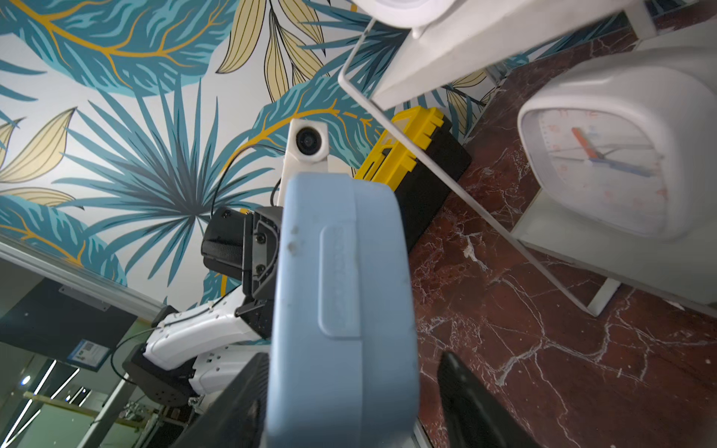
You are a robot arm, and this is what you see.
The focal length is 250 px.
required vertical gripper shift to the blue clock located at [341, 310], wrist frame: up by 34 millimetres
